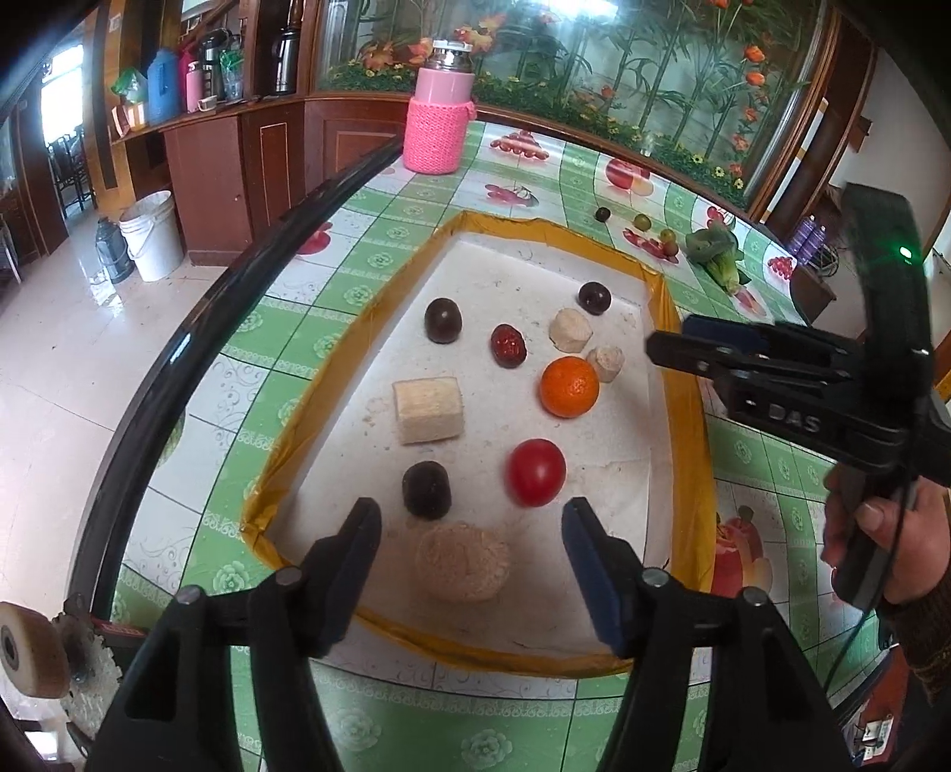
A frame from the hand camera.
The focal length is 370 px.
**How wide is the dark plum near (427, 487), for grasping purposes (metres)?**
0.021

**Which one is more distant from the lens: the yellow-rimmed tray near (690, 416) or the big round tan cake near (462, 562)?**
yellow-rimmed tray

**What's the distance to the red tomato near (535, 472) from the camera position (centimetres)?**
16.3

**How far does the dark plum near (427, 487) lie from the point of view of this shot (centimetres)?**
15.4

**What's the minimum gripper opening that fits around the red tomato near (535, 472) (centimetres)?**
3.0

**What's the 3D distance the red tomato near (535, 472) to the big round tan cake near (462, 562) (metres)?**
0.055

